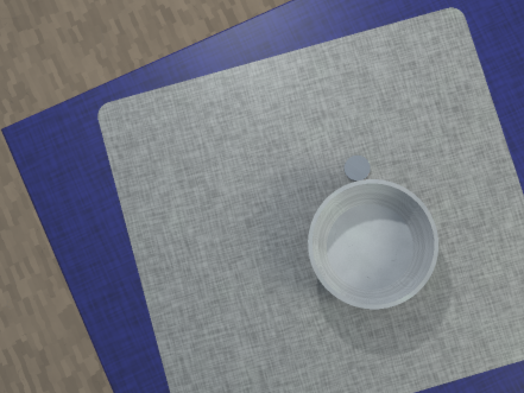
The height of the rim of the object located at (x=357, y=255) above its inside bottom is 0.026 meters.
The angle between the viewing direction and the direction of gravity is 10 deg.
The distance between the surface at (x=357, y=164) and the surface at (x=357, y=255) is 0.078 meters.
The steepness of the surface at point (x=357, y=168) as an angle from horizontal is 0 deg.
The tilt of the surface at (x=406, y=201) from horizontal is 64 deg.
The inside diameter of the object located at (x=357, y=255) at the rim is 0.098 meters.
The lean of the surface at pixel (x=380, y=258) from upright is 90 deg.
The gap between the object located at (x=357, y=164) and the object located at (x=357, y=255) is 0.016 meters.
